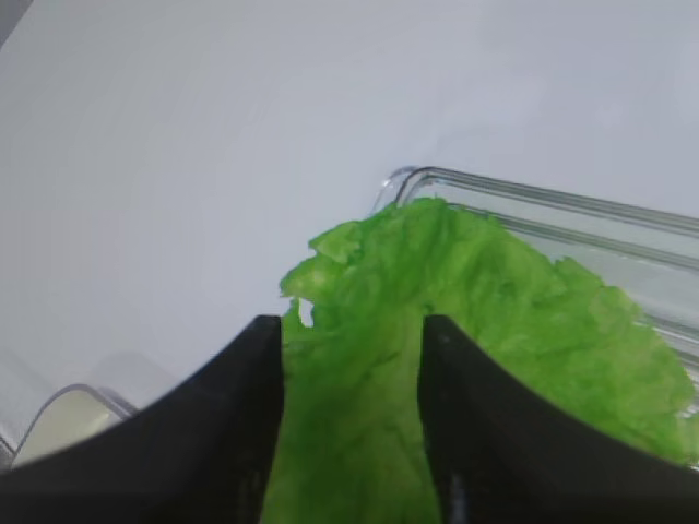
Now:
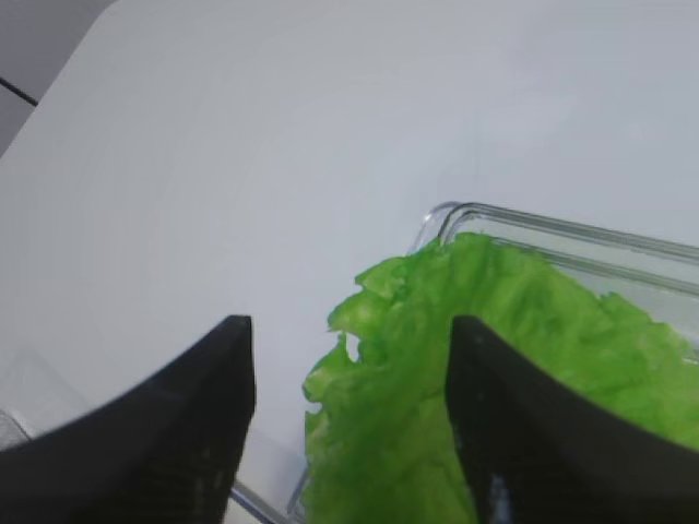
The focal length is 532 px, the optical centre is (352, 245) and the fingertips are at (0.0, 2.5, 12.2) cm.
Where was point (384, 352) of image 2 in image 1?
[336, 317]
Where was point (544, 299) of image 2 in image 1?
[498, 263]
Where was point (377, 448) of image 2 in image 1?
[328, 414]
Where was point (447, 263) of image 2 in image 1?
[401, 227]
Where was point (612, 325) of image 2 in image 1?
[565, 289]
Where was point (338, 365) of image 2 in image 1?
[290, 330]
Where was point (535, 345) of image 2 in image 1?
[489, 308]
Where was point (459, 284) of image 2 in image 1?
[413, 248]
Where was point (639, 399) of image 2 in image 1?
[589, 360]
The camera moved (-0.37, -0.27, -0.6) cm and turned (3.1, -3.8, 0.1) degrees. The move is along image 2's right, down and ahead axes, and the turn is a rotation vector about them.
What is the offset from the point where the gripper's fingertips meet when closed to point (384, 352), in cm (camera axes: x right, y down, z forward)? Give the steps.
Match in image 1: (336, 317)
Lens distortion: small
Without the rotation = (336, 317) rotated by (-3.1, 3.8, -0.1) degrees = (371, 347)
Shift in x = 371 − 384 = -13 px
Pixels from centre = 371 − 352 = 19 px
Depth = (focal length × move right − pixels from centre × move ahead) / shift = (532 × (-0.37) − 19 × (-0.6)) / (-13) = (-196.84 − (-11.4)) / (-13) = -185.44 / (-13) = 14.3 cm
Right of the camera = (x − centre x) × depth / focal length = (384 − 352) × 14.3 / 532 = 0.9 cm
Down from the camera = (y − centre y) × depth / focal length = (352 − 245) × 14.3 / 532 = 2.9 cm
Offset = (right, down, depth) − fingertips = (0.9, 2.9, 14.3) − (0.0, 2.5, 12.2) = (0.9, 0.4, 2.1) cm
Between the fingers? no
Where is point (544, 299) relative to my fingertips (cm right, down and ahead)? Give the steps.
Match in image 1: (498, 263)
Lens distortion: small
Without the rotation = (498, 263) rotated by (-3.1, 3.8, -0.1) degrees = (537, 292)
Shift in x = 537 − 544 = -7 px, too small to triangulate
Depth by eye ≈ 17.3 cm
Right of the camera = (x − centre x) × depth / focal length = (544 − 352) × 17.3 / 532 = 6.2 cm
Down from the camera = (y − centre y) × depth / focal length = (299 − 245) × 17.3 / 532 = 1.8 cm
Offset = (right, down, depth) − fingertips = (6.2, 1.8, 17.3) − (0.0, 2.5, 12.2) = (6.2, -0.7, 5.1) cm
Between the fingers? no
